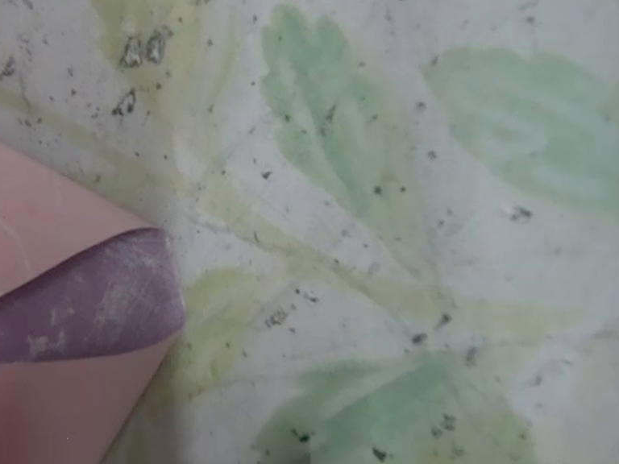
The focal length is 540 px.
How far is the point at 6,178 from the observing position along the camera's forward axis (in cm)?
11.3

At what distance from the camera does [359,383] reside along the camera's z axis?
112mm

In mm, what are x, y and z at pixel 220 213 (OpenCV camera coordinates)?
(-19, -4, 112)

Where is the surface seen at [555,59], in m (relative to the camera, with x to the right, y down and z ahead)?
(0.042, -0.029, 0.104)

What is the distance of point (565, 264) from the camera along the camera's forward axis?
107 millimetres

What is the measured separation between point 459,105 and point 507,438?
0.192 ft

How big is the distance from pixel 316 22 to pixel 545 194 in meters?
0.052

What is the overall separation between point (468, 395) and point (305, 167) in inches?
2.00

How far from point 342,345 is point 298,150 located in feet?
0.123

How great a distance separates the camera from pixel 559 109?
10.5 centimetres

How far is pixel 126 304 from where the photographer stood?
0.115 meters

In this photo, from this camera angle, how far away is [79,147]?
11.3cm

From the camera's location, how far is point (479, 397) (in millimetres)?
111

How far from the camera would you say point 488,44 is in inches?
4.14

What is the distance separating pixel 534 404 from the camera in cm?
11.0

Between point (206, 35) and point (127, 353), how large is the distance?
0.066 metres

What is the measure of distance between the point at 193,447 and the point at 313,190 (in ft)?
0.189

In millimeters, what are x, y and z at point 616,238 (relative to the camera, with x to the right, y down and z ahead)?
(52, 0, 106)
